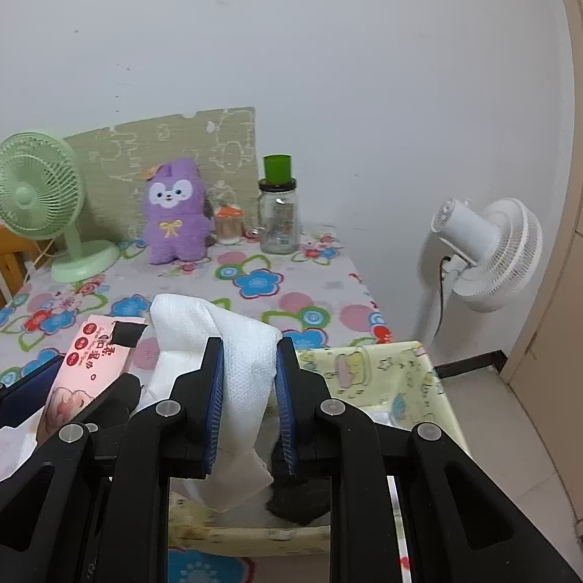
So that the arms' paths don't cross, which object should the left-hand arm in the image handle, the green lid or the white fan located at column 497, row 246?
a: the green lid
b: the white fan

a: the green lid

Where would you grab the green fan located at column 35, row 188, its right or left side, to pull it in toward the middle of the image?
a: left
b: right

b: right

As a shutter curtain closes across the frame starting from the right, which is hidden last, the green lid or the white fan located at column 497, row 246?
a: the green lid
b: the white fan

a: the green lid

Sweeping your eyes across this photo in one direction, from which side, right or left, should you start so that the green fan located at column 35, row 188 is seen before the purple plush?
a: right
b: left

b: left

